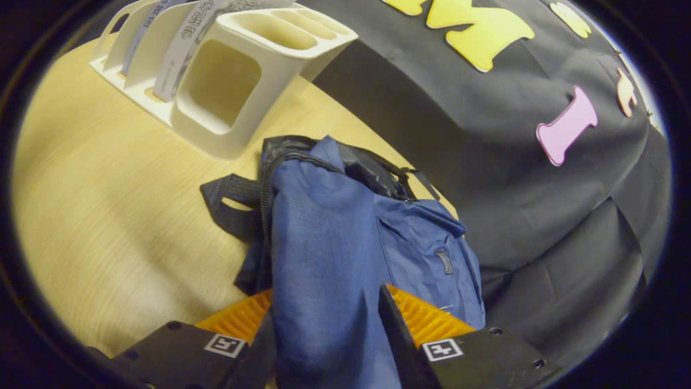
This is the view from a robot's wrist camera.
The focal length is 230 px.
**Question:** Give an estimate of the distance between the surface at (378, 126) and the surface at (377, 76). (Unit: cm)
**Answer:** 16.8 cm

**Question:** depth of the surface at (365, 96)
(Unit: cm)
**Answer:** 57.7 cm

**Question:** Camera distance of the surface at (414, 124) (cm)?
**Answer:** 58.8 cm

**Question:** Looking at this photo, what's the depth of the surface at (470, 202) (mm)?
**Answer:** 681 mm

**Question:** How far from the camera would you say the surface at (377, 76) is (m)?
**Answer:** 0.528 m

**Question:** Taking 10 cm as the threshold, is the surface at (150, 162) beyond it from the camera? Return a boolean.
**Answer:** true

